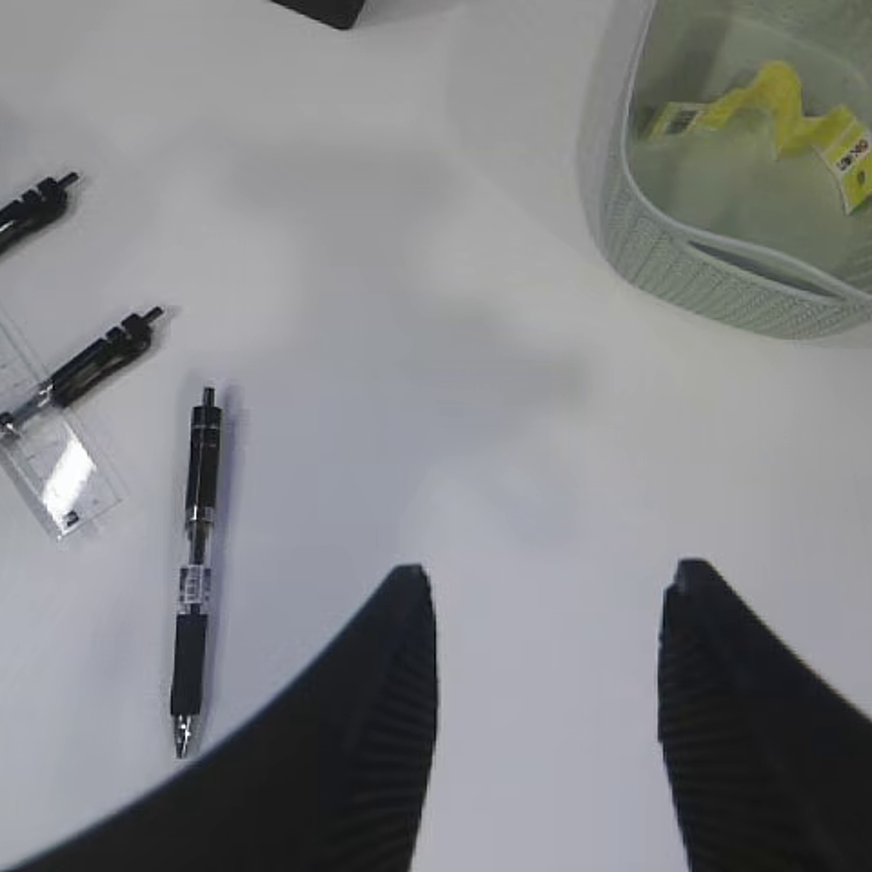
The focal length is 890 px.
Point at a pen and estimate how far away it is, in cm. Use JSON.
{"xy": [206, 416], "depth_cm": 37.3}
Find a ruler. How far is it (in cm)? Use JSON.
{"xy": [55, 473], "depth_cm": 37.0}
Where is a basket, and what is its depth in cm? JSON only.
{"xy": [754, 253], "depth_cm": 34.1}
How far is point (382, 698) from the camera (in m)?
0.086
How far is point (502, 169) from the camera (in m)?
0.442
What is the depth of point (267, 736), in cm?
7.8
